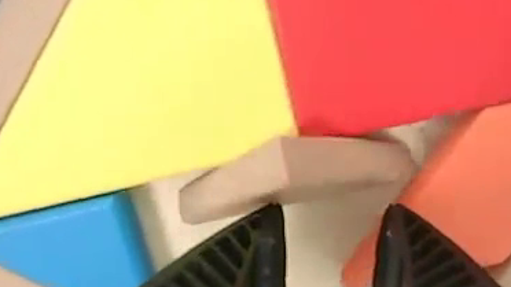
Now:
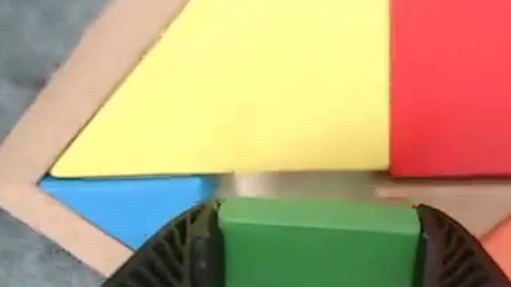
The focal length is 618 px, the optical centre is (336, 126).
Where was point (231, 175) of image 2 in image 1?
[145, 186]
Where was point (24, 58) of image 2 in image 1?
out of view
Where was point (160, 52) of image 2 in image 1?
[49, 62]
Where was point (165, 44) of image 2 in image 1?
[53, 52]
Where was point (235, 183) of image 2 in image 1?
[152, 194]
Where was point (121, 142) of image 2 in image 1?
[25, 167]
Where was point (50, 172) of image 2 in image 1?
out of view
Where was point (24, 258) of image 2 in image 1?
out of view
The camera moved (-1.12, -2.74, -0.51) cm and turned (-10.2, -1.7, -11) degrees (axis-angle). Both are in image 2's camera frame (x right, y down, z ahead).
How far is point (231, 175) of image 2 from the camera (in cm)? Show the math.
In image 1: (145, 186)
Lens distortion: small
With the camera's turn undone = (145, 186) rotated by (10.2, 1.7, 11) degrees = (167, 41)
Parallax in y = 41 − 175 = -134 px
Pixels from centre = 41 − 126 = -85 px
Depth = (focal length × move down − pixels from centre × move ahead) ÷ parallax = (618 × (-2.74) − (-85) × (-0.51)) ÷ (-134) = (-1693.32 − 43.35) ÷ (-134) = -1736.67 ÷ (-134) = 13.0 cm
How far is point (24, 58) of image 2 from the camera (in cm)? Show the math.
In image 1: out of view, so can't triangulate
Estimated depth ≈ 12.5 cm
